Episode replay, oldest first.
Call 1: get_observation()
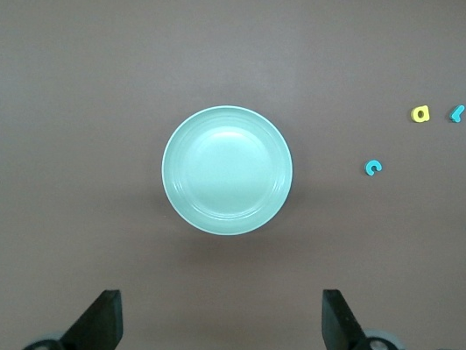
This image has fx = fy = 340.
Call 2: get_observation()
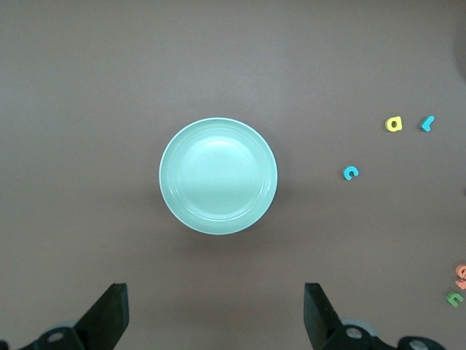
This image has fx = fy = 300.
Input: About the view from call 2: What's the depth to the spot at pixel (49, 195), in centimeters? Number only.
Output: 53
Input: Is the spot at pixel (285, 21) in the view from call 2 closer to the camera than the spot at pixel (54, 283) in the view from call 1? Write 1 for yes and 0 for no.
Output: 1
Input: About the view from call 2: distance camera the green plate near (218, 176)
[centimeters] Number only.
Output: 52
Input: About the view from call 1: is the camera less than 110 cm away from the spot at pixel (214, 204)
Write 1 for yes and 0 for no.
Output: 1
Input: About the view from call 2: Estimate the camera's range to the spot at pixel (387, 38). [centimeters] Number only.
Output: 50
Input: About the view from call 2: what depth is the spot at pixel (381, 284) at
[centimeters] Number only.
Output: 55
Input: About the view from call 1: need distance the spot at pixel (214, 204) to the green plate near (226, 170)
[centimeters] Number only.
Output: 6
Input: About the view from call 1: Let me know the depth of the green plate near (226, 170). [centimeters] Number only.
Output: 54
